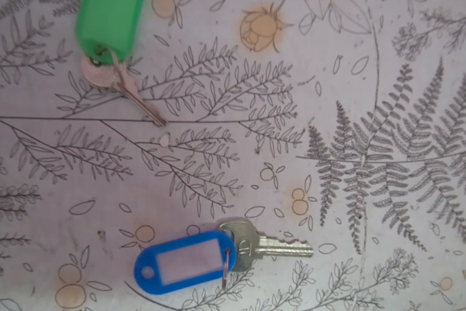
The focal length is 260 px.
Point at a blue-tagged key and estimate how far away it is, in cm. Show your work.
Pixel: (187, 261)
Opposite edges: (134, 273), (236, 252)
Span in the image = sqrt((236 - 134)**2 + (273 - 252)**2) = 104 px
Real span ~ 4.9 cm
Distance from the camera = focal length * real span / span in the image = 260 * 4.9 / 104 = 12.2 cm
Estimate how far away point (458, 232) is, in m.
0.155
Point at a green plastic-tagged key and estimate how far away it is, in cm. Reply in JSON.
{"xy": [110, 7], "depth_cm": 11.0}
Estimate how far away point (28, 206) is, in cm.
11.2
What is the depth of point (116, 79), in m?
0.112
